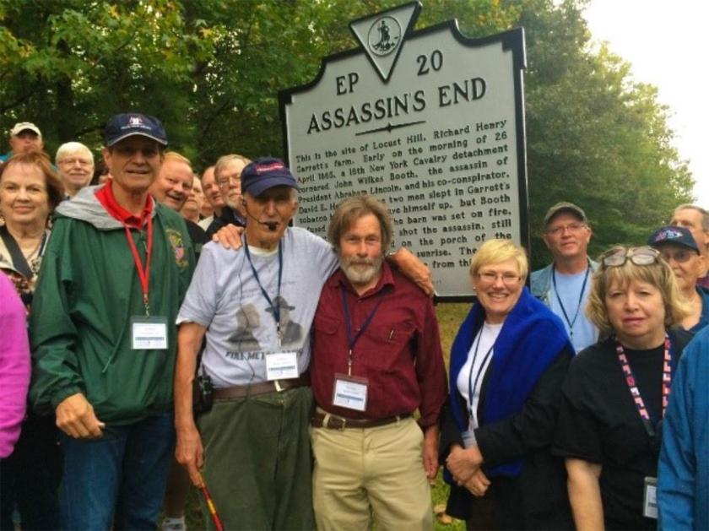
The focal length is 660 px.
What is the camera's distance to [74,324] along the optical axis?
3004 millimetres

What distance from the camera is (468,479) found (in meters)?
3.15

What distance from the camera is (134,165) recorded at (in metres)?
3.19

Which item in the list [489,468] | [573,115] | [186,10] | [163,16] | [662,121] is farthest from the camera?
[662,121]

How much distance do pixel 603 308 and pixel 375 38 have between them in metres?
2.39

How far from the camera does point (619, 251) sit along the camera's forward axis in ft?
9.45

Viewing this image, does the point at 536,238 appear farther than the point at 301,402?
Yes

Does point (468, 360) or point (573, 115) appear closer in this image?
point (468, 360)

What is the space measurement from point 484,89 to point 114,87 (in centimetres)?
787

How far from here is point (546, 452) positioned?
2.99m

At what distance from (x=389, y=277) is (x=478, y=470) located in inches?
39.8

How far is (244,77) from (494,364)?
360 inches

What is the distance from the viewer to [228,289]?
316cm

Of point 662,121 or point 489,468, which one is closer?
point 489,468

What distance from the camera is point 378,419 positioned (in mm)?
3146

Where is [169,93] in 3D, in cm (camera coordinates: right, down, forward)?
(-282, -262, 1007)

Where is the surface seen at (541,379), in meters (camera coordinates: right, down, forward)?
(0.85, 0.52, 3.00)

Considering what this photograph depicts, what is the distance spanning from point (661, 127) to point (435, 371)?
46643 mm

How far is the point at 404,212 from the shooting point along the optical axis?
4223mm

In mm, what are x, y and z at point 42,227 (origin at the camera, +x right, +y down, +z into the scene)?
(-1612, -196, 3422)

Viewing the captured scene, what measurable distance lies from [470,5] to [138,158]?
10.6 metres

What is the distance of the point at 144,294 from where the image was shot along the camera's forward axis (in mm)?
3104

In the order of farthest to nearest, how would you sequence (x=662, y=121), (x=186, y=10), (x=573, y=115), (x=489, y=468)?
1. (x=662, y=121)
2. (x=573, y=115)
3. (x=186, y=10)
4. (x=489, y=468)
